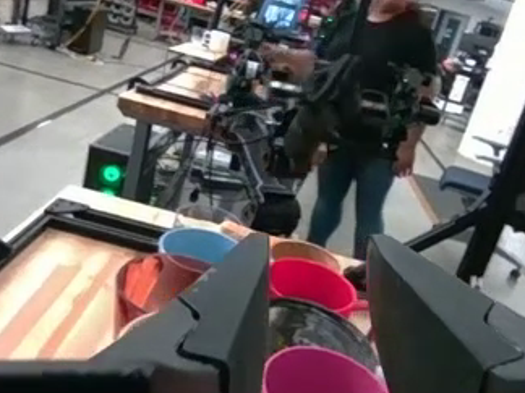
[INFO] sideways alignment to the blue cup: 87 mm left
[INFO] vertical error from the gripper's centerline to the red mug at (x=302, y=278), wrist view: 214 mm down
